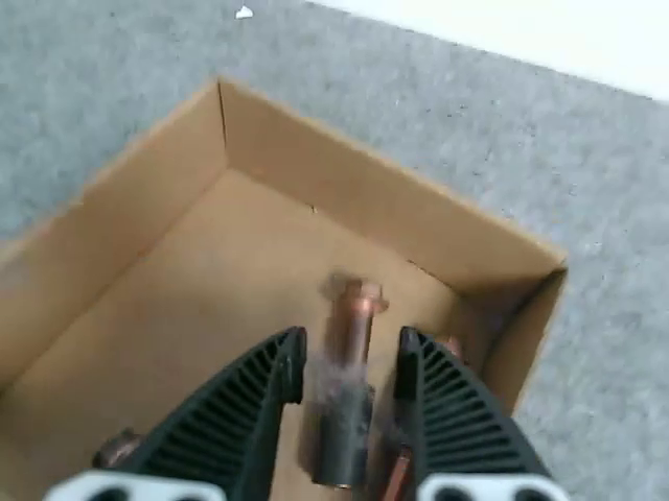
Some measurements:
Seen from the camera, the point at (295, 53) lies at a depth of 28 centimeters.
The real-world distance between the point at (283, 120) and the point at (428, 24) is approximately 16 centimeters.
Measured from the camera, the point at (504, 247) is 17 centimeters away.
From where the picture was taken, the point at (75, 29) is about 27 centimeters away.
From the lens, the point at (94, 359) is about 18 centimeters away.
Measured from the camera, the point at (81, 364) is 18 centimeters away.
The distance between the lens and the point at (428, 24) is 30 centimeters.
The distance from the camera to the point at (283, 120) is 19 centimeters.
